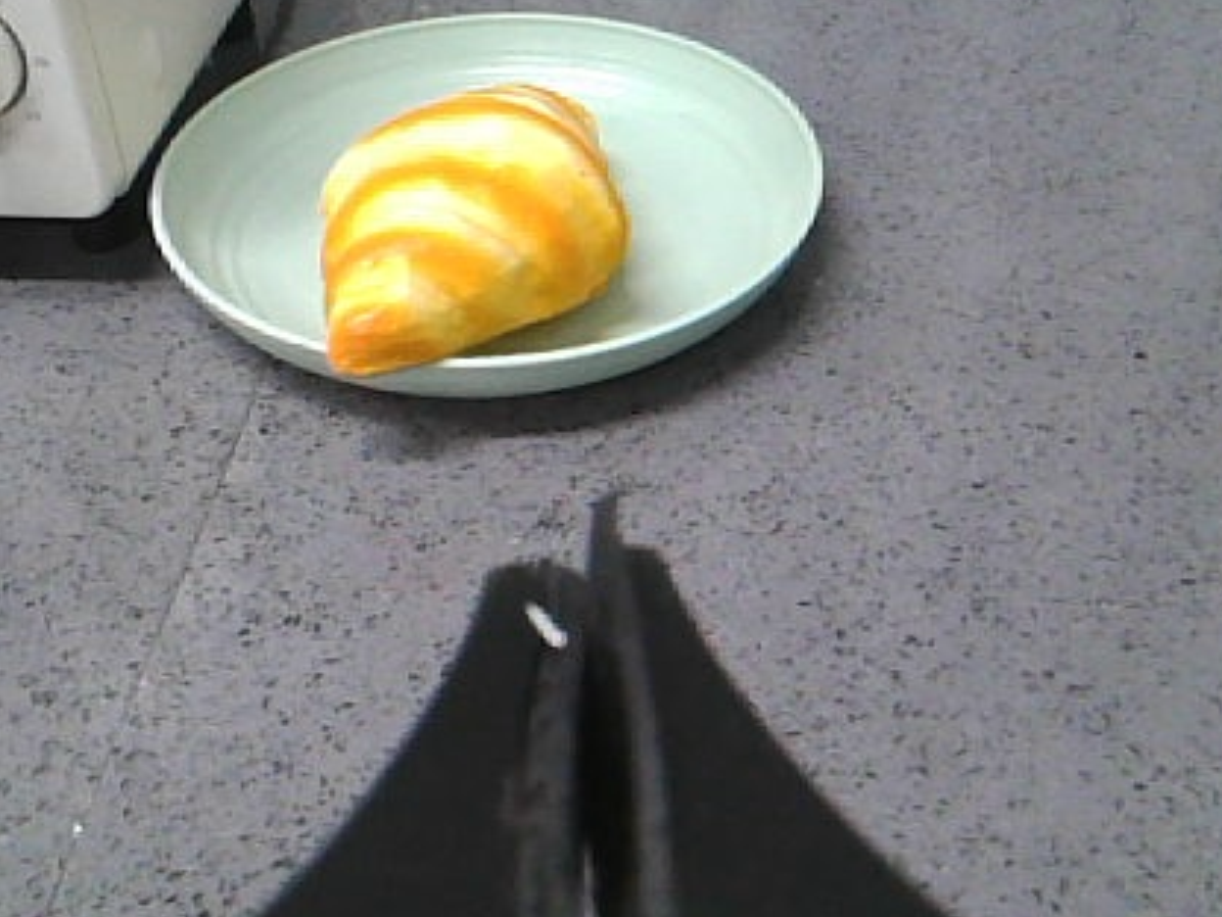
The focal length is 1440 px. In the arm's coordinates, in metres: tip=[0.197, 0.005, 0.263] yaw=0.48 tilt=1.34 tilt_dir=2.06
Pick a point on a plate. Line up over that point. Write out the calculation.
Plate: pixel (715, 154)
Going straight down, the gripper lands: below the image
Gap right in the image: about 0.041 m
Gap up in the image: about 0.321 m
Image right, in the arm's axes = (cos(yaw), sin(yaw)) = (cos(0.48), sin(0.48)) = (0.887, 0.462)
Image up, in the arm's axes = (-sin(yaw), cos(yaw)) = (-0.462, 0.887)
Move = gap right * image right + gap up * image up = 0.041 * (0.887, 0.462) + 0.321 * (-0.462, 0.887) = (-0.112, 0.304) m
Target = tip + move = (0.197, 0.005) + (-0.112, 0.304) = (0.085, 0.309) m
Length of the move = sqrt((-0.112)^2 + 0.304^2) = 0.324 m
Lined up before moving (within 0.02 m)? 0.324 >= 0.02, so no
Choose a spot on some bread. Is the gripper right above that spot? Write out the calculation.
Bread: pixel (474, 213)
Going straight down, the gripper lands: below the image
Gap right in the image: about -0.028 m
Gap up in the image: about 0.224 m
Image right, in the arm's axes = (cos(yaw), sin(yaw)) = (cos(0.48), sin(0.48)) = (0.887, 0.462)
Image up, in the arm's axes = (-sin(yaw), cos(yaw)) = (-0.462, 0.887)
Move = gap right * image right + gap up * image up = -0.028 * (0.887, 0.462) + 0.224 * (-0.462, 0.887) = (-0.128, 0.186) m
Target = tip + move = (0.197, 0.005) + (-0.128, 0.186) = (0.069, 0.191) m
Length of the move = sqrt((-0.128)^2 + 0.186^2) = 0.226 m
Lined up (within 0.02 m)? 0.226 >= 0.02, so no
